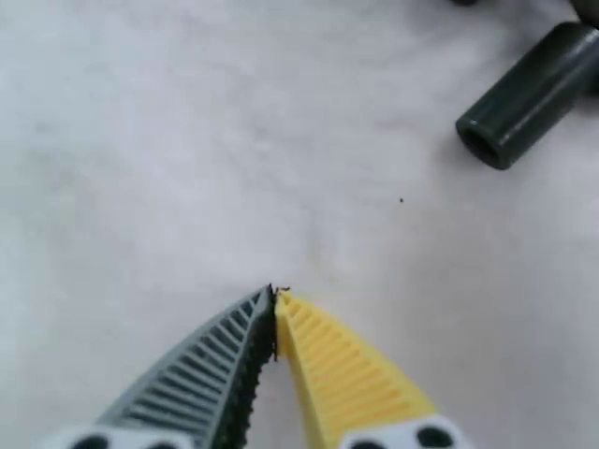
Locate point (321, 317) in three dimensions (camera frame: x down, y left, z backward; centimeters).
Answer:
(2.4, -0.6, -11.4)

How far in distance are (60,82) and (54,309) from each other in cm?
8.2

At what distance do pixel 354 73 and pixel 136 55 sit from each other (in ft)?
0.253

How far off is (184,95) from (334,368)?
106mm

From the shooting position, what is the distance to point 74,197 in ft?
0.502

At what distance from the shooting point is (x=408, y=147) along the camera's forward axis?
0.142 m

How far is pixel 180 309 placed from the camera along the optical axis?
0.478 feet

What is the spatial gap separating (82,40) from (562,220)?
176 mm

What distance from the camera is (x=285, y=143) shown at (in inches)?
5.74

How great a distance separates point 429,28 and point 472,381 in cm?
11.7

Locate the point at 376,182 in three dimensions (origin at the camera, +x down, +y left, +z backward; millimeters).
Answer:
(-15, -26, -142)

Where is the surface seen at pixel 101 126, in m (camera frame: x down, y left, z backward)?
(-0.036, 0.072, -0.153)

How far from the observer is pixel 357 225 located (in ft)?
0.466

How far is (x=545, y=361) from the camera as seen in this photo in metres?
0.133

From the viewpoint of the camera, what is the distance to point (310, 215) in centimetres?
14.4

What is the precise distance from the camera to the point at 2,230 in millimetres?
151

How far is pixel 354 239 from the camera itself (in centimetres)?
14.2
